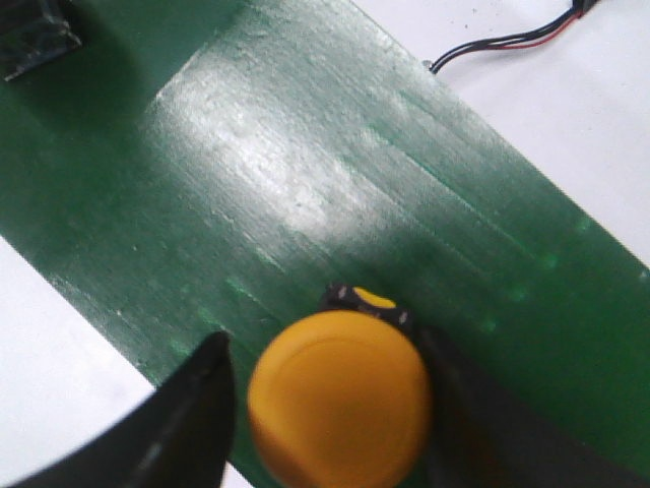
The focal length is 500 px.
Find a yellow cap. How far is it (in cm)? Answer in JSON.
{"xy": [339, 390], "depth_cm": 9.8}
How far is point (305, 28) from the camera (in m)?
0.178
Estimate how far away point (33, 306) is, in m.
0.255
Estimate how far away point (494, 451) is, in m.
0.069
